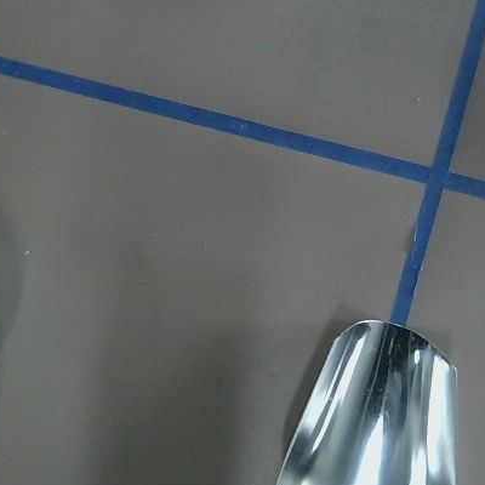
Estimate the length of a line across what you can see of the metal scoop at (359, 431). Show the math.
Real size ≈ 9.1 cm
Edge pixels: (295, 431), (455, 431)
Apparent size = 455 − 295 = 160 px
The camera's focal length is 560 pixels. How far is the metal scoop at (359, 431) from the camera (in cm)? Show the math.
Depth = focal length × real size ÷ apparent size = 560 × 9.1 ÷ 160 = 31.9 cm
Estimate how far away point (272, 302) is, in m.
0.333
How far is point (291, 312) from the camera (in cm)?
33.3
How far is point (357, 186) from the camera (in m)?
0.330
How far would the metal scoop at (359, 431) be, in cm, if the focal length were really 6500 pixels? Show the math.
Depth = focal length × real size ÷ apparent size = 6500 × 9.1 ÷ 160 = 369.7 cm
